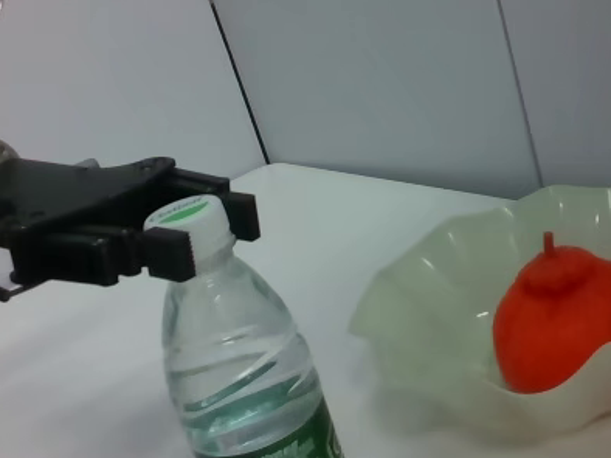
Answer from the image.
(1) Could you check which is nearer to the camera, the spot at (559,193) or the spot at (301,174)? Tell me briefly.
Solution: Should be the spot at (559,193).
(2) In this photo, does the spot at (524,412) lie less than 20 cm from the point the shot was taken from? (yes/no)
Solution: no
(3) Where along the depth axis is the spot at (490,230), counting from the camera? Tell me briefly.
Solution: 58.6 cm.
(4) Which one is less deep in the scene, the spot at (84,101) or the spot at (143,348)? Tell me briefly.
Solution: the spot at (143,348)
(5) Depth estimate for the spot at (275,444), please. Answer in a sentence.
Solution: The spot at (275,444) sits about 37.7 cm away.
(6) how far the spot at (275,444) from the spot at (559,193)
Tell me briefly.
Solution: Best guess: 29.0 cm.
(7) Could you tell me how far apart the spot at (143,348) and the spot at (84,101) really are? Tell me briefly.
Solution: Best guess: 33.3 cm.
